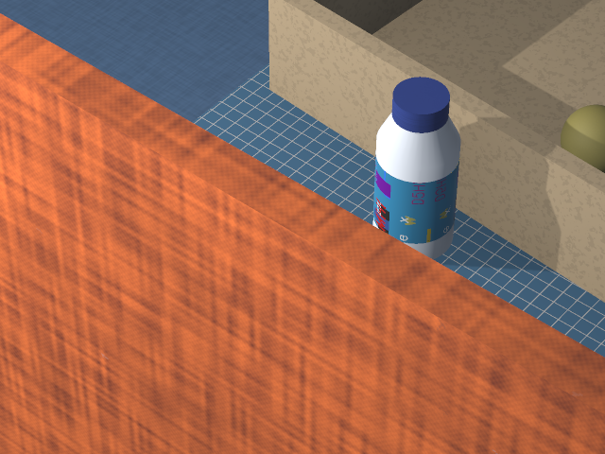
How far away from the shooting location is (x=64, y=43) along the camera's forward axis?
7.209 ft

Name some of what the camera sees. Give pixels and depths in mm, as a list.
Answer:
- bottle (418,167): 1014 mm

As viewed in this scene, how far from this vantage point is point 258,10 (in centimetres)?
224.0

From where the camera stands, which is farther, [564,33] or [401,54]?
[564,33]

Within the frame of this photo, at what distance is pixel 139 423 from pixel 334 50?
348mm

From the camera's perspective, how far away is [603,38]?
119.8 centimetres

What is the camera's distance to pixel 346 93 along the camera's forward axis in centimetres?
111.2

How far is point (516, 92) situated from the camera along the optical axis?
1161 millimetres

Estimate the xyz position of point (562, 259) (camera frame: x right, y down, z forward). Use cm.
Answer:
(14.2, 1.8, 104.9)

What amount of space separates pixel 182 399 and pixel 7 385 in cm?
13.5

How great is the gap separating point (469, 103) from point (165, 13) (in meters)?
1.23

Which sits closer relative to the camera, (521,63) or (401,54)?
(401,54)

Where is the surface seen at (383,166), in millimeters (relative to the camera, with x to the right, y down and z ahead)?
(43, -32, 1027)

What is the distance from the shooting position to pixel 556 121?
1.14 metres

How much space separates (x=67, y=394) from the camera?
33.29 inches

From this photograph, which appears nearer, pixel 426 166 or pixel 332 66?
pixel 426 166

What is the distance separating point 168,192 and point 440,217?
0.37 metres

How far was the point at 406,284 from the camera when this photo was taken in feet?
2.11
